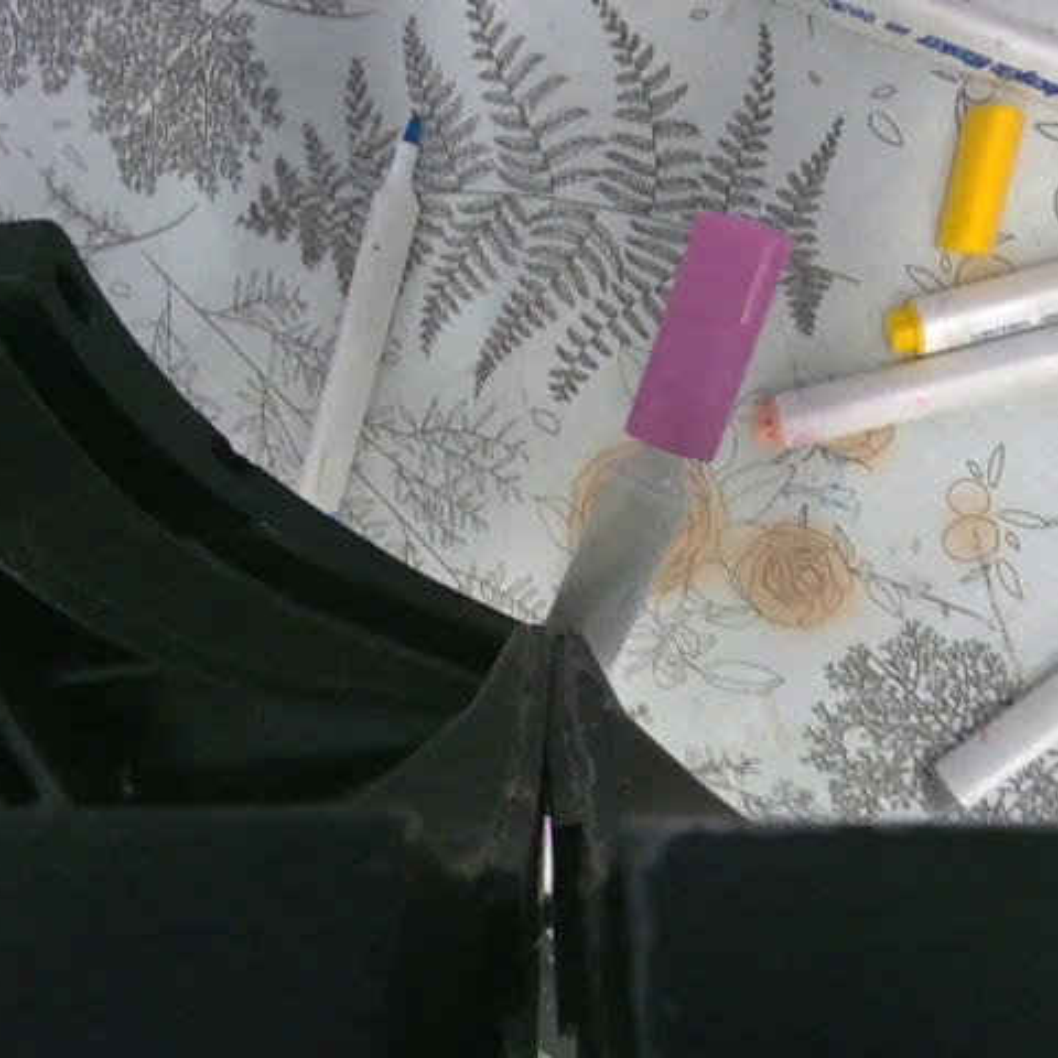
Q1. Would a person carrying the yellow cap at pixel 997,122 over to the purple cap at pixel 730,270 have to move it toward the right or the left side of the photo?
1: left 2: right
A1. 1: left

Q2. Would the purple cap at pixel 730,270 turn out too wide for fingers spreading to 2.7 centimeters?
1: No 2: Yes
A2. 1: No

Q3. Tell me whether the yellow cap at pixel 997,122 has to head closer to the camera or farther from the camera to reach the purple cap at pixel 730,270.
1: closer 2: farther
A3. 1: closer

